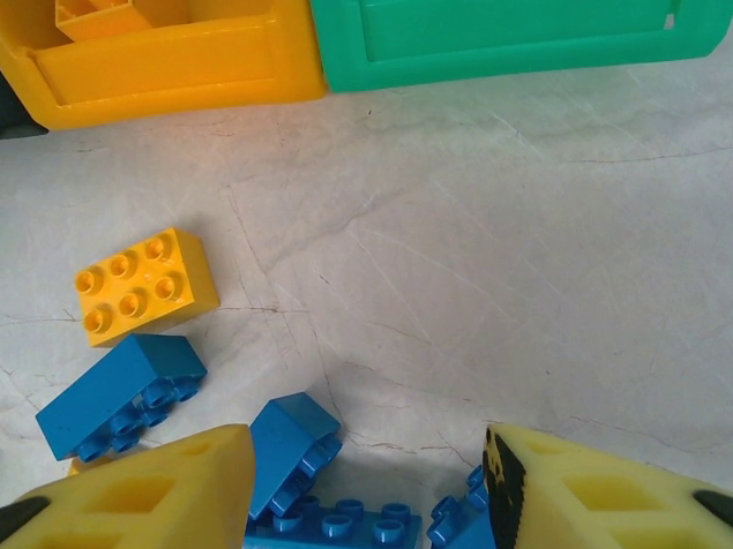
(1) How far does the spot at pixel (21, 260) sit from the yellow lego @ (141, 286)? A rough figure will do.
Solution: 9 cm
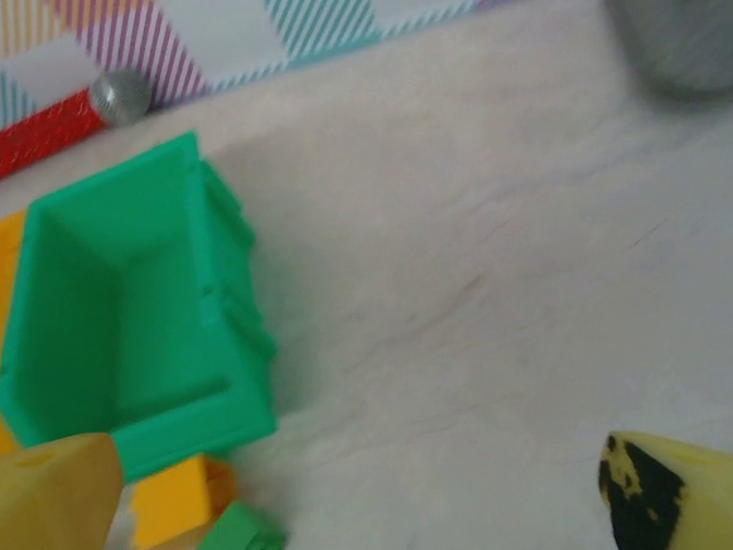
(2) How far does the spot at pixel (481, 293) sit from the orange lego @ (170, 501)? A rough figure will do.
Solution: 19 cm
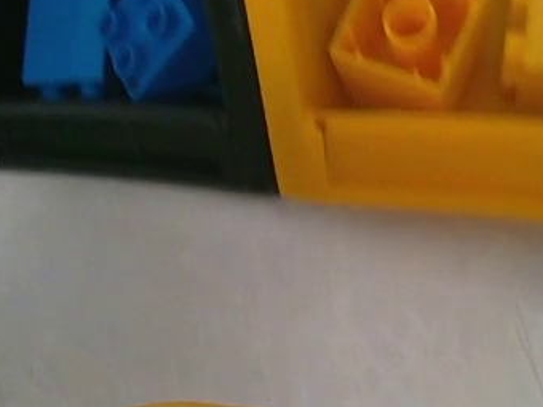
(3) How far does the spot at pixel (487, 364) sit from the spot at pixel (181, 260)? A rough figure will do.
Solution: 11 cm
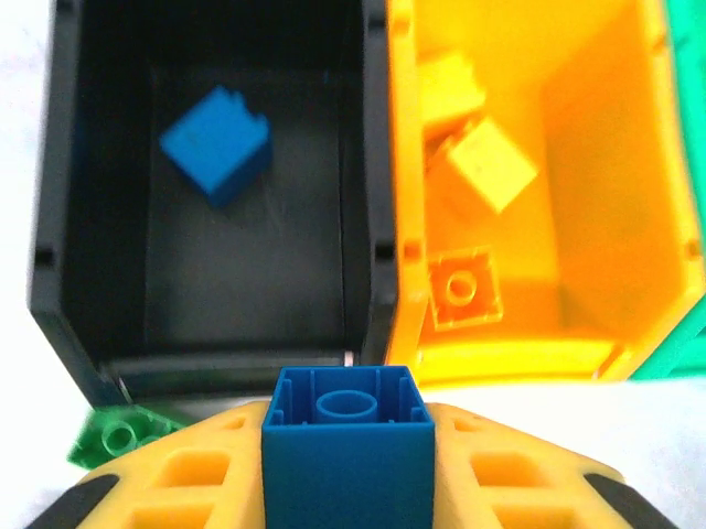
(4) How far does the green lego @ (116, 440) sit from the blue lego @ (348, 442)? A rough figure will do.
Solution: 16 cm
